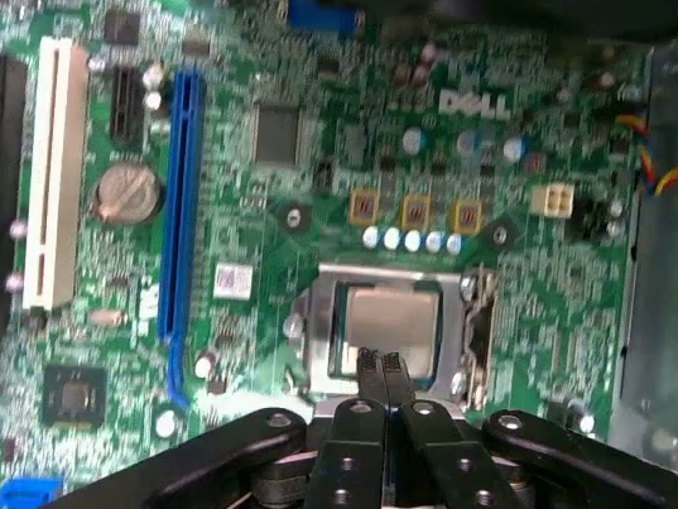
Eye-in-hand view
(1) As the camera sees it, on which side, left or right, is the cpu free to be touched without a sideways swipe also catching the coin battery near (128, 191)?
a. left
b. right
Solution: b. right
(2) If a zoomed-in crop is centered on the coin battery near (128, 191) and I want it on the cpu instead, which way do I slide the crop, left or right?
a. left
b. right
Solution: b. right
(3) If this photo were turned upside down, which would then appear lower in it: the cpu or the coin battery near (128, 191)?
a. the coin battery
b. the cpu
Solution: a. the coin battery
